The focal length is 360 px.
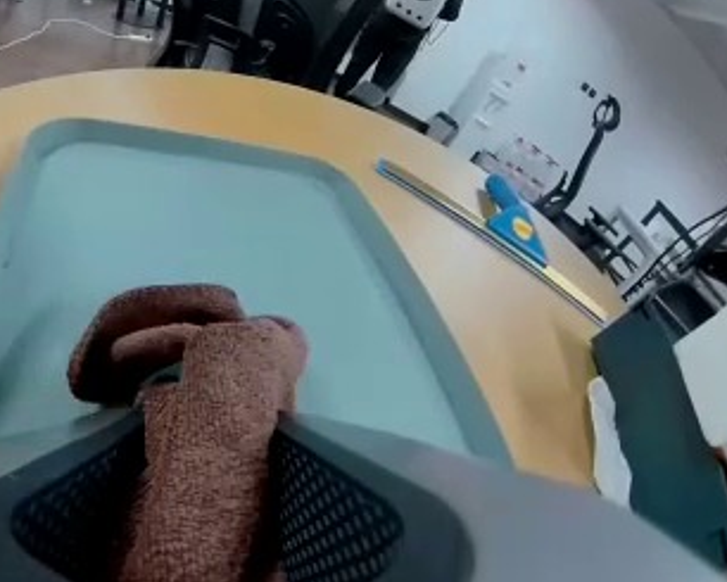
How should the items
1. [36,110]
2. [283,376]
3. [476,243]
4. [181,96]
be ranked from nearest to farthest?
[283,376] < [36,110] < [181,96] < [476,243]

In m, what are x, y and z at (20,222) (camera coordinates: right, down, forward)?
(-0.159, -0.029, 0.115)

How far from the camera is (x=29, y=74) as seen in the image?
3.925 feet

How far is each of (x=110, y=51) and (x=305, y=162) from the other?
2.760 m

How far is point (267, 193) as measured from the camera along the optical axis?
242mm

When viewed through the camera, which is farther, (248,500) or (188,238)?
(188,238)

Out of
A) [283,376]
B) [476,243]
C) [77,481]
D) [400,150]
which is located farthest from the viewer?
[400,150]

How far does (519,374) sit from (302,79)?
682 millimetres

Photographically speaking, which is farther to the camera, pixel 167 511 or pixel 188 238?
pixel 188 238

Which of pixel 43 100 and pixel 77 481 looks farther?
pixel 43 100

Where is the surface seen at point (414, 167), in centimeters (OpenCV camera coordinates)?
(6.8, -14.8, 44.5)

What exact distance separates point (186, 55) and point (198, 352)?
2.786 ft

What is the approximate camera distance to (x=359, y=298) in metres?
0.227

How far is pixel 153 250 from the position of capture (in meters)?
0.158

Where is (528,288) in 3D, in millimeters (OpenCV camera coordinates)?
(171, 0, 393)

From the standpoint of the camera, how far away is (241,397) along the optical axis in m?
0.088

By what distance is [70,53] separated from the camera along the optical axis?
59.46 inches

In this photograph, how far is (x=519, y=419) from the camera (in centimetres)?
24.8

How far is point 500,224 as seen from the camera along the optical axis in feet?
1.375

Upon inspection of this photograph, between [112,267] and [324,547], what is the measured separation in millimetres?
142

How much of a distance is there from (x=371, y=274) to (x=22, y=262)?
207 millimetres

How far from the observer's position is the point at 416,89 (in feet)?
11.999

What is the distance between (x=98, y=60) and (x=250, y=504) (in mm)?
2761
